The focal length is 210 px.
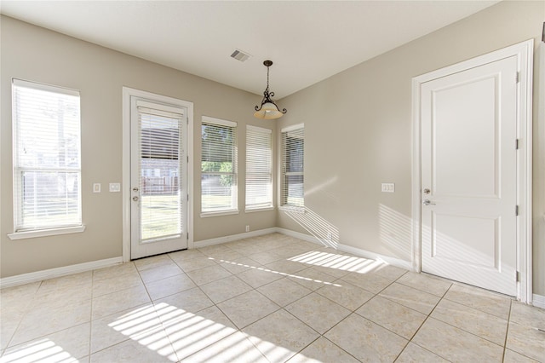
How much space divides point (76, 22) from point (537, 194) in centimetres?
540

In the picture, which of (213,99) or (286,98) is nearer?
(213,99)

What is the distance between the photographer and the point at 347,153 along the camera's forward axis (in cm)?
367

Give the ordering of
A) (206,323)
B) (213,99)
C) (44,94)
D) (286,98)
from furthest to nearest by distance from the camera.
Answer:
(286,98), (213,99), (44,94), (206,323)

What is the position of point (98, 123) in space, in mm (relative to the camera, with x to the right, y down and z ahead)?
(-2461, -812, 2998)

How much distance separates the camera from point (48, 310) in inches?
79.4

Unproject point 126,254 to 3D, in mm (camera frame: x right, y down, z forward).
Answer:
(-2206, 1100, 3205)

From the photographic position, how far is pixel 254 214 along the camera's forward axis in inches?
186

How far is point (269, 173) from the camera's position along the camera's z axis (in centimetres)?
504

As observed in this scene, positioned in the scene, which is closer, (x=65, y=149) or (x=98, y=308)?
(x=98, y=308)

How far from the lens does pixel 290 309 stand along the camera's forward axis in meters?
2.04

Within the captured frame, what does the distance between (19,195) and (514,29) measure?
5.82 meters

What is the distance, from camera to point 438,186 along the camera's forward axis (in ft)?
8.85

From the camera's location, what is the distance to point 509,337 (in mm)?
1679

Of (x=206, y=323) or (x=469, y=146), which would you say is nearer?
(x=206, y=323)

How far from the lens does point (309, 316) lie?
194cm

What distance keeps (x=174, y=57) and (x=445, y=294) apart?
15.6 feet

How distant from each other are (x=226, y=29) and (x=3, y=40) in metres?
2.55

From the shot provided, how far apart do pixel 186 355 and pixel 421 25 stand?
4152mm

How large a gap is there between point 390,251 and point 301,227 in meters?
1.79

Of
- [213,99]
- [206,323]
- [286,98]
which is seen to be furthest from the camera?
[286,98]

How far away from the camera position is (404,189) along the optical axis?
2.98m

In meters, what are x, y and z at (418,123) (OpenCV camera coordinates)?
(1.95, -0.77, 2.84)
